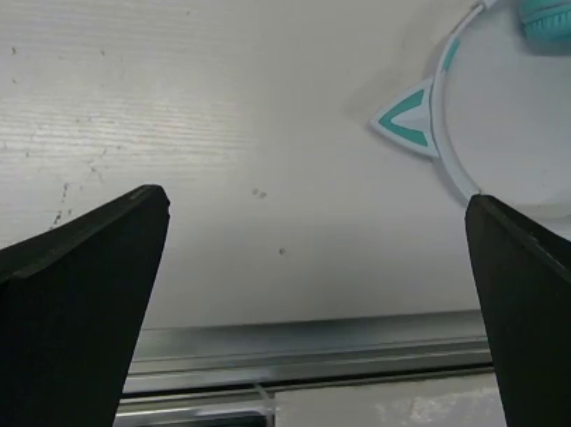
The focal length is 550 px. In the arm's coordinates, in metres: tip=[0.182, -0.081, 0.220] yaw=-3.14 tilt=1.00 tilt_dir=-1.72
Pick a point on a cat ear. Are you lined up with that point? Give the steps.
Cat ear: at (402, 121)
Spot straight below the gripper: (250, 198)
Offset right in the picture ≈ 0.095 m
Offset up in the picture ≈ 0.051 m
Picture right, in the arm's axes = (cos(yaw), sin(yaw)) = (cos(-3.14), sin(-3.14)) = (-1.000, -0.002)
Picture up, in the arm's axes = (-sin(yaw), cos(yaw)) = (0.002, -1.000)
Move = offset right × picture right + offset up × picture up = 0.095 × (-1.000, -0.002) + 0.051 × (0.002, -1.000) = (-0.095, -0.051) m
Target = tip + move = (0.182, -0.081) + (-0.095, -0.051) = (0.087, -0.132) m
Distance to move = √((-0.095)² + (-0.051)²) = 0.108 m
Lined up (within 0.02 m)? 0.108 ≥ 0.02, so no
